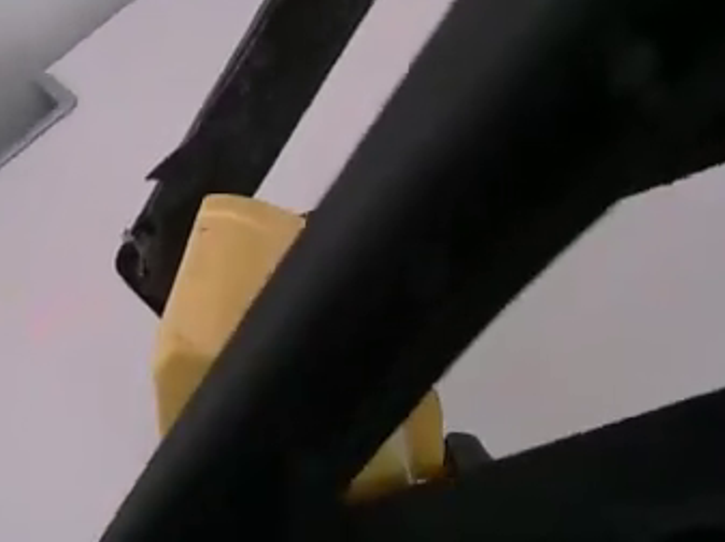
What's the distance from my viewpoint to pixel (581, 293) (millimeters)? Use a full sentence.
The camera is separated from pixel (581, 293) by 304 mm.
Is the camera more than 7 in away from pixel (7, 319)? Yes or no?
yes
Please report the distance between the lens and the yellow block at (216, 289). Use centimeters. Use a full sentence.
The camera is separated from the yellow block at (216, 289) by 6.7 cm.
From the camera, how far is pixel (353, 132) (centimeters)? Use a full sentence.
The z-distance from the camera to pixel (353, 132) is 34.7 cm.
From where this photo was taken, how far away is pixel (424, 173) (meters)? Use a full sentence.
From where the picture was taken, pixel (424, 173) is about 0.041 m away.
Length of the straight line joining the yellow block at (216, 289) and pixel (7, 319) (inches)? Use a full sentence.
The Euclidean distance from the yellow block at (216, 289) to pixel (7, 319) measures 11.4 in.
